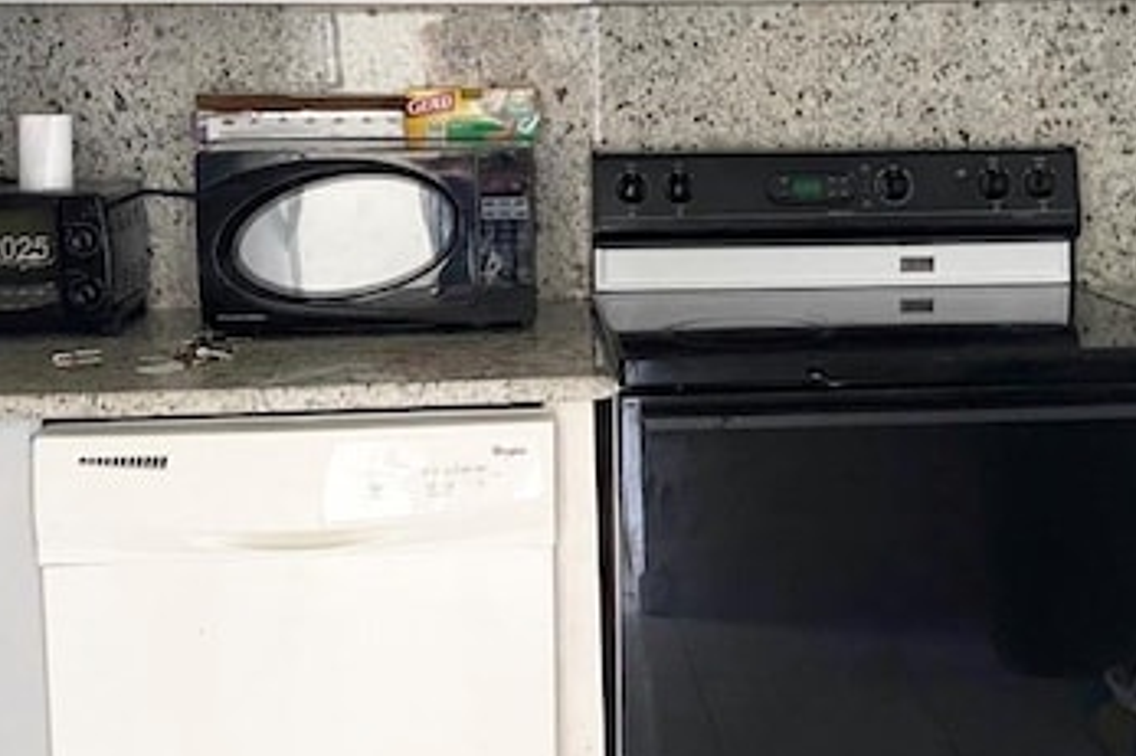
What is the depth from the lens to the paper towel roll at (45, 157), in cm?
222.9
